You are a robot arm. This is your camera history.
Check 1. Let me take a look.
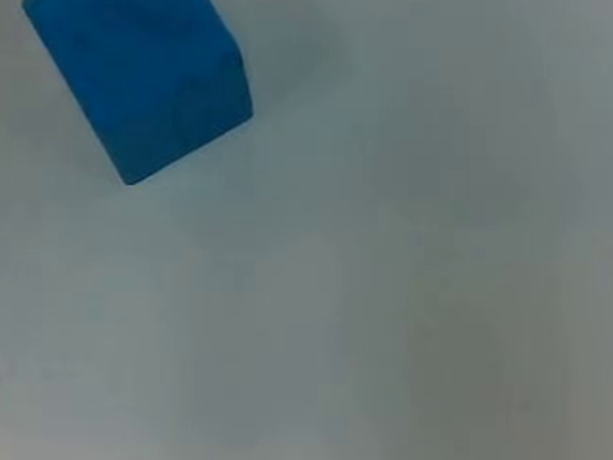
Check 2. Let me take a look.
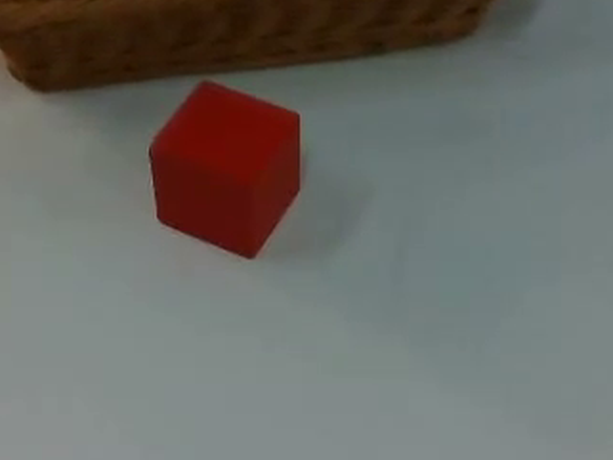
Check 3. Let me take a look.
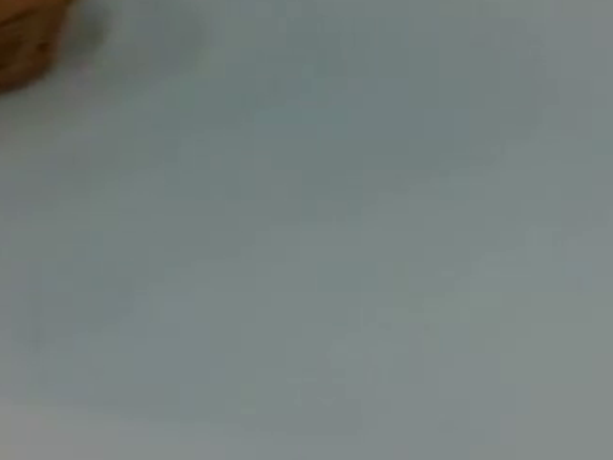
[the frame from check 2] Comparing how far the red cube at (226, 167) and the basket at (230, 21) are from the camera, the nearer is the red cube.
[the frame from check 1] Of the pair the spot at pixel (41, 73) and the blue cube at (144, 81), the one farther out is the spot at pixel (41, 73).
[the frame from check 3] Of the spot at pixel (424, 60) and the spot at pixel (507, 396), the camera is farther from the spot at pixel (424, 60).
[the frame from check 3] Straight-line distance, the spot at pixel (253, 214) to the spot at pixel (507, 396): 145 mm.
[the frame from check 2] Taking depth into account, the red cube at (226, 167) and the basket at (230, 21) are 103 mm apart.
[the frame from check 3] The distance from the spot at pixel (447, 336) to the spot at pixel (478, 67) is 180 mm.
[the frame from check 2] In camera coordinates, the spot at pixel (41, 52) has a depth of 548 mm.
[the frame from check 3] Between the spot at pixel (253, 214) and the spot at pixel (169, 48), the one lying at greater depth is the spot at pixel (169, 48).
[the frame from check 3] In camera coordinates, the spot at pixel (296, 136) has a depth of 571 mm.
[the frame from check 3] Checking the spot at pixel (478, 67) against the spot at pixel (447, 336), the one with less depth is the spot at pixel (447, 336).
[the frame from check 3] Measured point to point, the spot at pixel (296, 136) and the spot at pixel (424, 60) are 89 mm apart.
